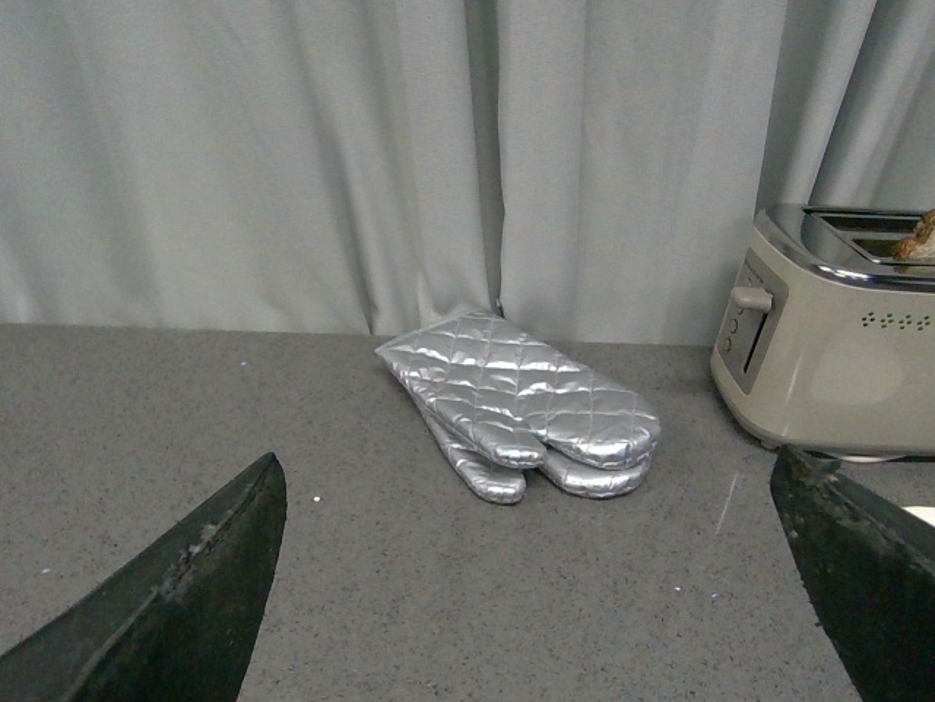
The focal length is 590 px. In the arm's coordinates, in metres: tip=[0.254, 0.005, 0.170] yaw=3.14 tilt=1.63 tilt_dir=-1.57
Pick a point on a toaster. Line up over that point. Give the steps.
Toaster: pixel (833, 329)
Spot straight below the gripper: below the image
Offset right in the image ~ 0.278 m
Offset up in the image ~ 0.328 m
Image right, in the arm's axes = (cos(yaw), sin(yaw)) = (cos(3.14), sin(3.14)) = (-1.000, 0.002)
Image up, in the arm's axes = (-sin(yaw), cos(yaw)) = (-0.002, -1.000)
Move = offset right * image right + offset up * image up = 0.278 * (-1.000, 0.002) + 0.328 * (-0.002, -1.000) = (-0.279, -0.327) m
Target = tip + move = (0.254, 0.005) + (-0.279, -0.327) = (-0.025, -0.322) m
Length of the move = sqrt((-0.279)**2 + (-0.327)**2) = 0.430 m
Lined up before moving (within 0.02 m)? 0.430 >= 0.02, so no
